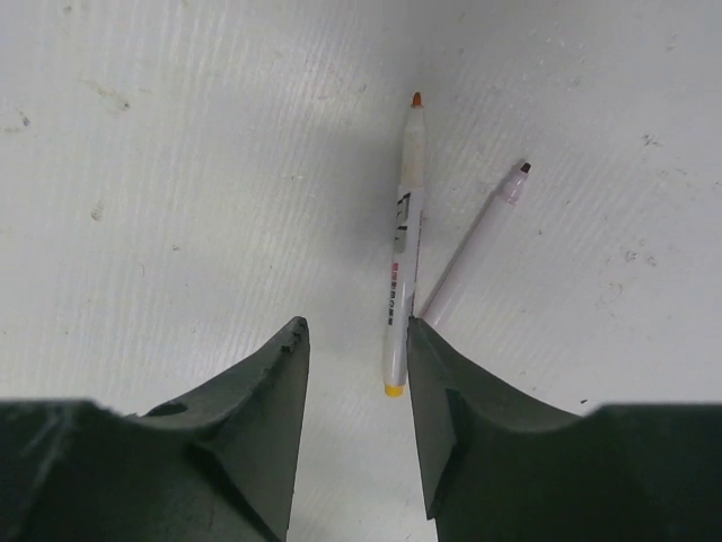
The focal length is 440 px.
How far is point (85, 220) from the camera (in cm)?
18.9
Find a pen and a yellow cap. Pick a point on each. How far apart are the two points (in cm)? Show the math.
Pen: at (410, 202), depth ≈ 17.7 cm
Yellow cap: at (392, 390), depth ≈ 21.4 cm
Difference in the image plane ≈ 8.5 cm
Depth difference = 21.4 - 17.7 = 3.7 cm
Total distance = √(difference in the image plane² + depth difference²) = √(8.5² + 3.7²) = 9.3 cm
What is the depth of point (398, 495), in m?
0.246
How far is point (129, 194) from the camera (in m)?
0.183
